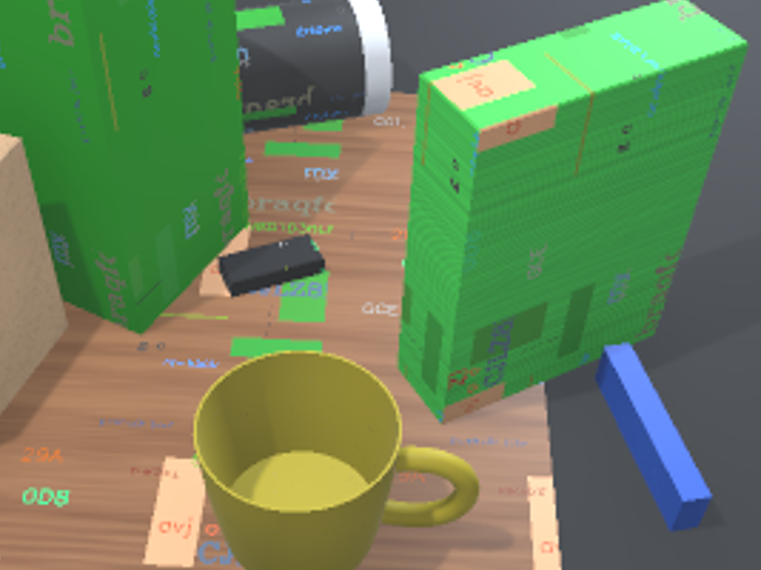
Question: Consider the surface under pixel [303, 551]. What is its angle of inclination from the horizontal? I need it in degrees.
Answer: 83

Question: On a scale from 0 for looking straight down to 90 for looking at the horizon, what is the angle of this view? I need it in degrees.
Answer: 47

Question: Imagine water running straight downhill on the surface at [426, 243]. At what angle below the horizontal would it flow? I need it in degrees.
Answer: 90

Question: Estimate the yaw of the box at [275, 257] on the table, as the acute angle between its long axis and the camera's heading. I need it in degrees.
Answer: 64

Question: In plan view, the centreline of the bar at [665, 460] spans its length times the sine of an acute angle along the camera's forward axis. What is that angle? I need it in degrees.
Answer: 77

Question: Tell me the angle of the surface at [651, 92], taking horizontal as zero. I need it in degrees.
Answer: 89

